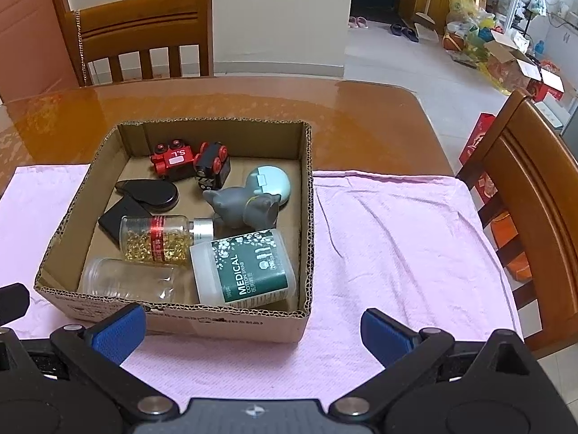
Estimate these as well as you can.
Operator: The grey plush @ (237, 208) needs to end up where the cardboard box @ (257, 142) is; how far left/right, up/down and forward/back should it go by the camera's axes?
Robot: 2.0 cm right, 8.9 cm up and 8.5 cm forward
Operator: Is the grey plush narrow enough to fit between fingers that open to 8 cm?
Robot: Yes
